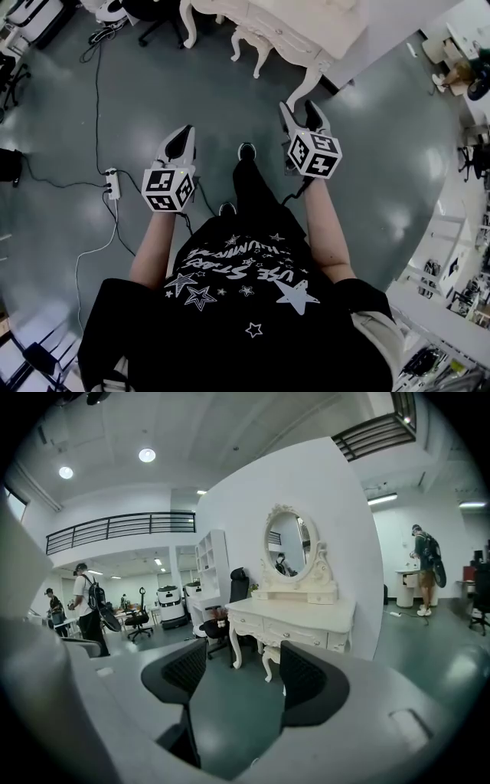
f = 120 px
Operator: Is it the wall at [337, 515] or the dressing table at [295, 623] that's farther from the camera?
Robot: the wall
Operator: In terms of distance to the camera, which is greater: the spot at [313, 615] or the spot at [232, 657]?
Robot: the spot at [232, 657]
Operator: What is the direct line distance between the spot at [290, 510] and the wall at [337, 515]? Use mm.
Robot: 371 mm
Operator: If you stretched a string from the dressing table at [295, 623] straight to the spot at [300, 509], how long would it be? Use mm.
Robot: 884 mm
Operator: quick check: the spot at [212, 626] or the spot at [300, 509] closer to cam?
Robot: the spot at [300, 509]
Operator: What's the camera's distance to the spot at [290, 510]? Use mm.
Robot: 816 mm
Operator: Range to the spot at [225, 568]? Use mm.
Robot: 1924 mm
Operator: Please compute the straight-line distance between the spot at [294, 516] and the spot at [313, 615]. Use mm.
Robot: 785 mm
